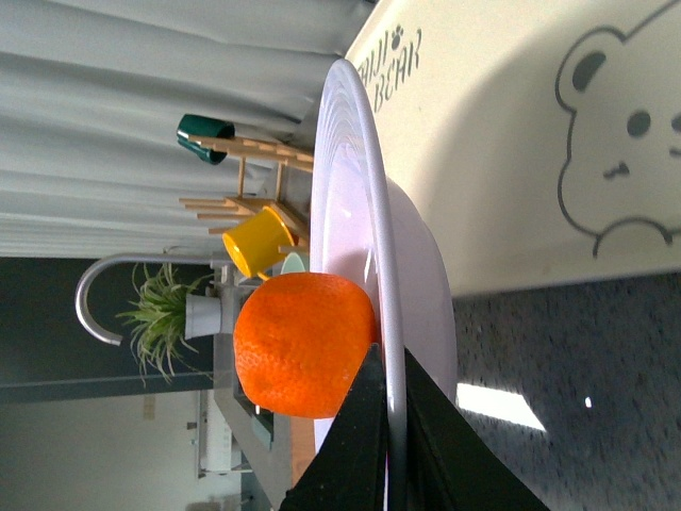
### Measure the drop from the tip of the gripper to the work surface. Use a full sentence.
The tool tip's height over the work surface is 12.1 centimeters.

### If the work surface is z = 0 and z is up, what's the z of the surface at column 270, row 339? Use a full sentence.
Relative to the work surface, the height of the surface at column 270, row 339 is 13.4 centimeters.

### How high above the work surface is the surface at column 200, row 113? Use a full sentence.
Relative to the work surface, the height of the surface at column 200, row 113 is 14.3 centimeters.

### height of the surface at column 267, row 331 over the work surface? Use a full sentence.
Measured up from the work surface, the surface at column 267, row 331 is at 13.5 centimeters.

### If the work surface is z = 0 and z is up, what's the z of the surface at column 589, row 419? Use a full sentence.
The surface at column 589, row 419 is 0.0 centimeters above the work surface.

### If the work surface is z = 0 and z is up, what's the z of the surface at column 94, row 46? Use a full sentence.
The surface at column 94, row 46 is 25.6 centimeters above the work surface.

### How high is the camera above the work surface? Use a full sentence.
The camera is 16.5 centimeters above the work surface.

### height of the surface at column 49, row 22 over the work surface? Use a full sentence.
Measured up from the work surface, the surface at column 49, row 22 is at 29.0 centimeters.

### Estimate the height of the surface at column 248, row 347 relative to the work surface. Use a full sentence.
The surface at column 248, row 347 is 14.1 centimeters above the work surface.

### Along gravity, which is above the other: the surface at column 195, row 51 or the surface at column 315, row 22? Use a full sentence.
The one that's higher is the surface at column 195, row 51.

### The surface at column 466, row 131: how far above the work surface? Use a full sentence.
The surface at column 466, row 131 is 0.0 centimeters above the work surface.

